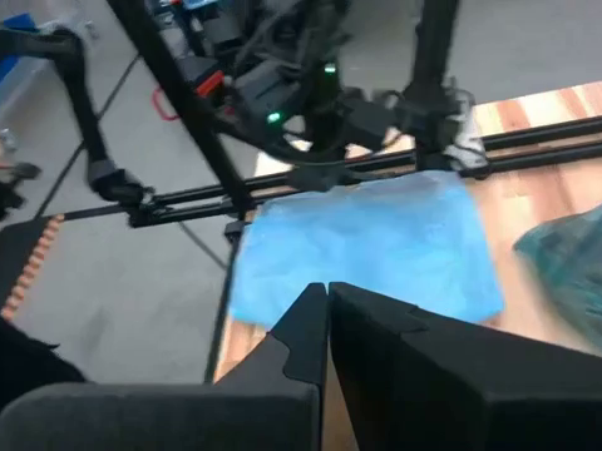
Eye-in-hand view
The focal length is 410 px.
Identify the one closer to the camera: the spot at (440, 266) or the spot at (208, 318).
Between the spot at (440, 266) and the spot at (208, 318), the one more in the foreground is the spot at (440, 266).

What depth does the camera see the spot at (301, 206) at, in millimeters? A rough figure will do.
The spot at (301, 206) appears at a camera distance of 749 millimeters.

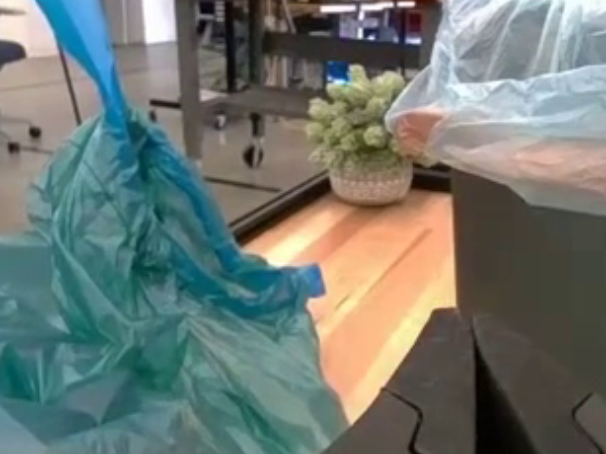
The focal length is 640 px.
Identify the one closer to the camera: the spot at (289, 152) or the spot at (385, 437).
Between the spot at (289, 152) and the spot at (385, 437), the one more in the foreground is the spot at (385, 437).

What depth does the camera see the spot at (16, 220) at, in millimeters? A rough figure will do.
The spot at (16, 220) appears at a camera distance of 2580 millimeters.

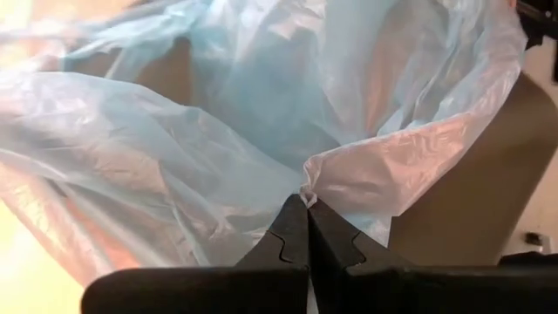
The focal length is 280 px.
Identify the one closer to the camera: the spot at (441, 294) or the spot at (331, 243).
Between the spot at (441, 294) and the spot at (331, 243), the one more in the foreground is the spot at (441, 294).

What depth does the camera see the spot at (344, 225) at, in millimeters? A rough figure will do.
The spot at (344, 225) appears at a camera distance of 77 millimeters.

